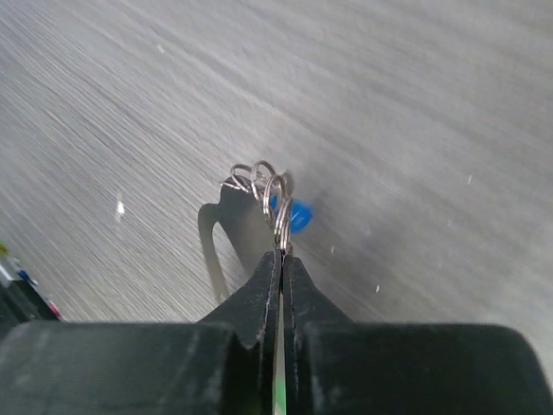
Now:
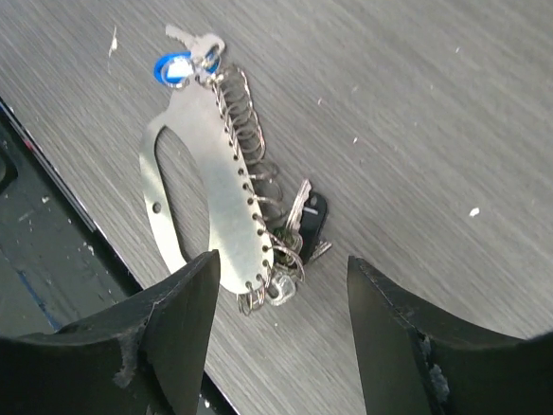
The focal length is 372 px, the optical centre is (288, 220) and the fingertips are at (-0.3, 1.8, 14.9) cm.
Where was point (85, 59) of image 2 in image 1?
[96, 225]
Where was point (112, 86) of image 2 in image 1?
[124, 251]
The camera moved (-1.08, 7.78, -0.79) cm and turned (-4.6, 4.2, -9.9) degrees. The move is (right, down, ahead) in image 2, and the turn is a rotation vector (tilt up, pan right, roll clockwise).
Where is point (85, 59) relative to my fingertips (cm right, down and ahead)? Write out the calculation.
Same point in image 1: (96, 225)
Lens distortion: small
With the camera's turn undone = (96, 225) rotated by (4.6, -4.2, 9.9) degrees = (64, 158)
Parallax in y = 158 - 59 = 99 px
Pixels from centre = 158 - 220 = -62 px
Depth = (focal length * move down - pixels from centre * move ahead) / parallax = (372 * 7.78 - (-62) * (-0.79)) / 99 = (2894.16 - 48.98) / 99 = 2845.18 / 99 = 28.7 cm
Right of the camera ≈ -15.8 cm
Down from the camera ≈ -12.6 cm
Offset = (right, down, depth) - fingertips = (-15.8, -12.6, 28.7) - (-0.3, 1.8, 14.9) = (-15.5, -14.4, 13.8) cm
Would the fingertips close on that exact spot? no
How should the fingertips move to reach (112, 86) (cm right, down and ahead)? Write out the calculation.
Same point in image 1: (124, 251)
Lens distortion: small
With the camera's turn undone = (124, 251) rotated by (4.6, -4.2, 9.9) degrees = (90, 190)
Parallax in y = 190 - 86 = 104 px
Pixels from centre = 190 - 220 = -30 px
Depth = (focal length * move down - pixels from centre * move ahead) / parallax = (372 * 7.78 - (-30) * (-0.79)) / 104 = (2894.16 - 23.7) / 104 = 2870.46 / 104 = 27.6 cm
Right of the camera ≈ -13.2 cm
Down from the camera ≈ -10.0 cm
Offset = (right, down, depth) - fingertips = (-13.2, -10.0, 27.6) - (-0.3, 1.8, 14.9) = (-12.9, -11.8, 12.7) cm
Would the fingertips close on that exact spot? no
